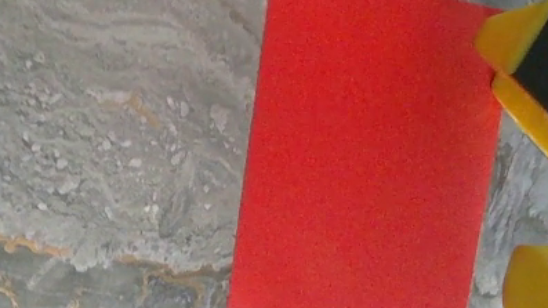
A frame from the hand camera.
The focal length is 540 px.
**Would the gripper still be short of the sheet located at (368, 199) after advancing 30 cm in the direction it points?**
No.

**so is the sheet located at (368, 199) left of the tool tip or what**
No.

